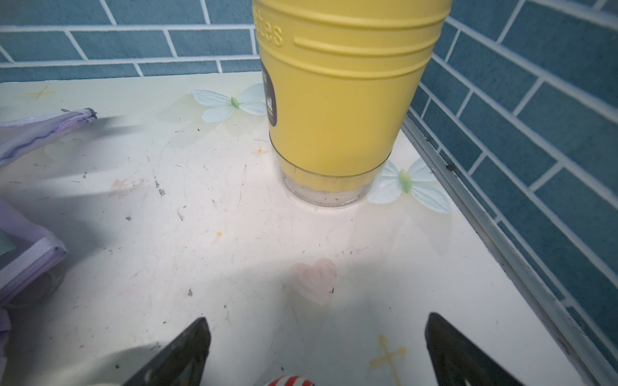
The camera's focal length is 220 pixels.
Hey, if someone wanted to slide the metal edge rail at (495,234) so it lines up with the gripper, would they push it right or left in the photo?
left
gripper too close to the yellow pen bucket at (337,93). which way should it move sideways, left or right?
left
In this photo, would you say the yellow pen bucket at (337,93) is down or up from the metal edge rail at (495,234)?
up
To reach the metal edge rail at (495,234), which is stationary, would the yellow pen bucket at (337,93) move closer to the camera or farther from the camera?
farther
